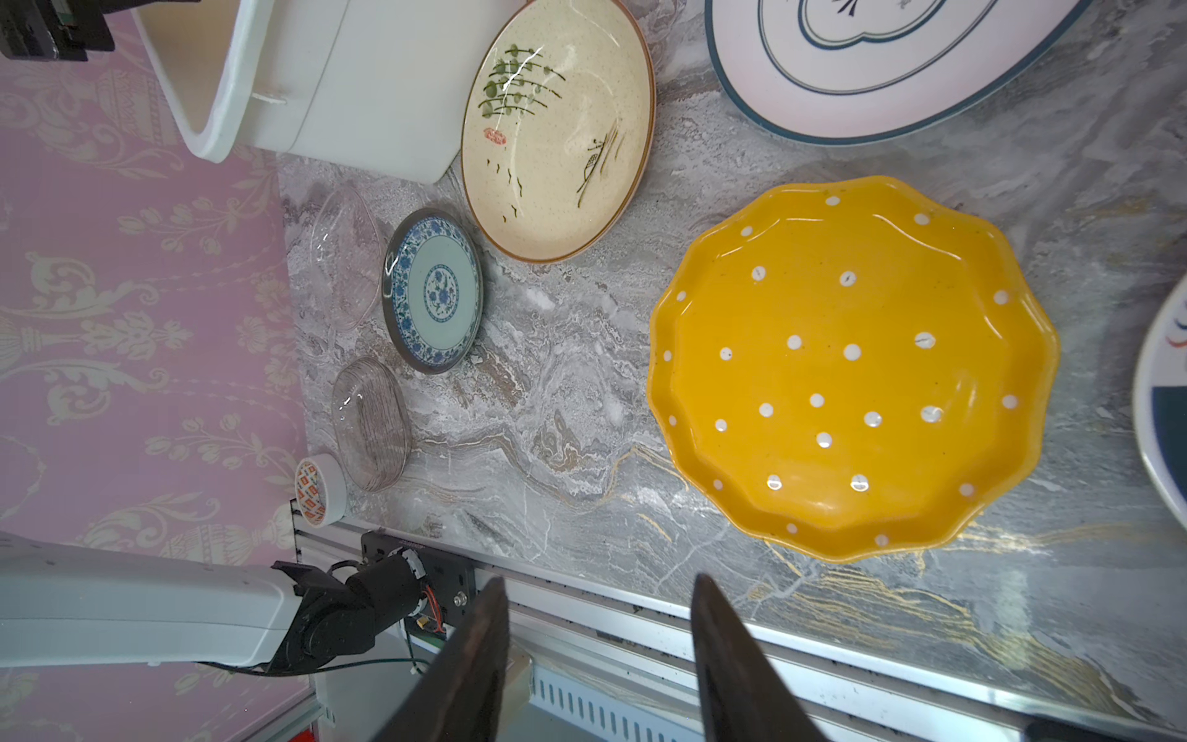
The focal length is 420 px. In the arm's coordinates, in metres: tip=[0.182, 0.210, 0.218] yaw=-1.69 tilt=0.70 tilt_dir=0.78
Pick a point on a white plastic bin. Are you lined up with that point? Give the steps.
White plastic bin: at (340, 81)
Going straight down, the gripper lands at: (768, 432)
Gap right in the image: about -0.254 m
Gap up in the image: about 0.218 m
Image right, in the arm's axes = (cos(yaw), sin(yaw)) = (cos(-1.69), sin(-1.69)) = (-0.119, -0.993)
Image up, in the arm's axes = (-sin(yaw), cos(yaw)) = (0.993, -0.119)
Move = gap right * image right + gap up * image up = -0.254 * (-0.119, -0.993) + 0.218 * (0.993, -0.119) = (0.247, 0.226) m
New position = tip + move = (0.182, 0.210) + (0.247, 0.226) = (0.429, 0.436) m
Distance to move = sqrt(0.247^2 + 0.226^2) = 0.335 m
Lined up (within 0.02 m)? 0.335 >= 0.02, so no
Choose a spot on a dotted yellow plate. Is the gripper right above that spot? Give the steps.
Dotted yellow plate: at (855, 341)
Going straight down, the gripper lands at: (768, 432)
Gap right in the image: about 0.045 m
Gap up in the image: about 0.054 m
Image right, in the arm's axes = (cos(yaw), sin(yaw)) = (cos(-1.69), sin(-1.69)) = (-0.119, -0.993)
Image up, in the arm's axes = (-sin(yaw), cos(yaw)) = (0.993, -0.119)
Move = gap right * image right + gap up * image up = 0.045 * (-0.119, -0.993) + 0.054 * (0.993, -0.119) = (0.048, -0.051) m
New position = tip + move = (0.182, 0.210) + (0.048, -0.051) = (0.230, 0.159) m
Distance to move = sqrt(0.048^2 + (-0.051)^2) = 0.070 m
Lined up (within 0.02 m)? 0.070 >= 0.02, so no
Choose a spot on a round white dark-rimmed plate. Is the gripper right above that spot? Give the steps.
Round white dark-rimmed plate: at (430, 297)
Going straight down, the gripper lands at: (768, 432)
Gap right in the image: about -0.332 m
Gap up in the image: about 0.095 m
Image right, in the arm's axes = (cos(yaw), sin(yaw)) = (cos(-1.69), sin(-1.69)) = (-0.119, -0.993)
Image up, in the arm's axes = (-sin(yaw), cos(yaw)) = (0.993, -0.119)
Move = gap right * image right + gap up * image up = -0.332 * (-0.119, -0.993) + 0.095 * (0.993, -0.119) = (0.134, 0.318) m
New position = tip + move = (0.182, 0.210) + (0.134, 0.318) = (0.316, 0.528) m
Distance to move = sqrt(0.134^2 + 0.318^2) = 0.345 m
Lined up (within 0.02 m)? 0.345 >= 0.02, so no
